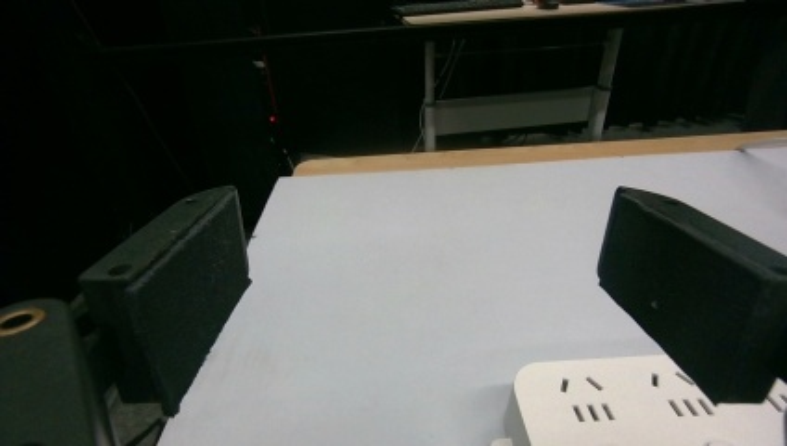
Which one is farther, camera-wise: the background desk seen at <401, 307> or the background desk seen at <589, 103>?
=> The background desk seen at <589, 103>.
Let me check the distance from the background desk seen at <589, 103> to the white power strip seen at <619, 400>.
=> 195.1 centimetres.
